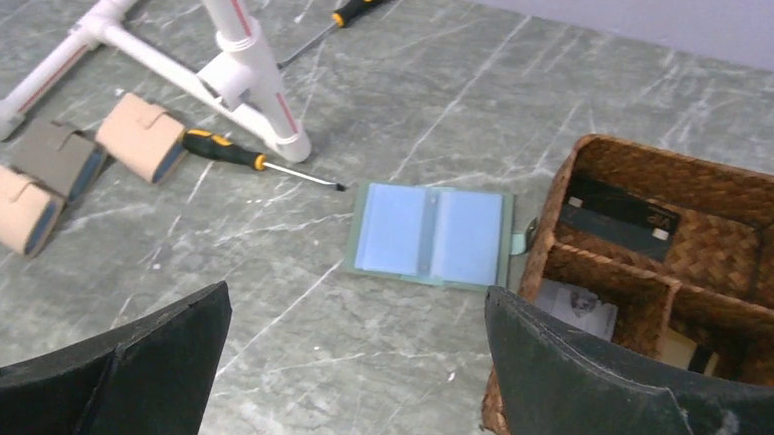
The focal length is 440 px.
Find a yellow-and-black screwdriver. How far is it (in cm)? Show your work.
Location: (229, 153)
Edge pixels: (183, 137), (343, 190)
Apparent size = sqrt((343 - 183)^2 + (190 - 137)^2) = 169 px
Real size ≈ 19.5 cm
Depth = focal length * real size / apparent size = 440 * 19.5 / 169 = 50.8 cm
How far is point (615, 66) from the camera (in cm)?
48.3
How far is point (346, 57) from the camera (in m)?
0.53
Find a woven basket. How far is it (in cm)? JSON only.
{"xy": [641, 166], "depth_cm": 38.8}
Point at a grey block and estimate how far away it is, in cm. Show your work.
Location: (56, 156)
Edge pixels: (43, 183), (76, 129)
Apparent size = sqrt((76 - 43)^2 + (183 - 129)^2) = 63 px
Real size ≈ 7.4 cm
Depth = focal length * real size / apparent size = 440 * 7.4 / 63 = 51.7 cm
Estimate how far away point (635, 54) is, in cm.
48.4
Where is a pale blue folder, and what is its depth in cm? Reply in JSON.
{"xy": [429, 234], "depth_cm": 43.5}
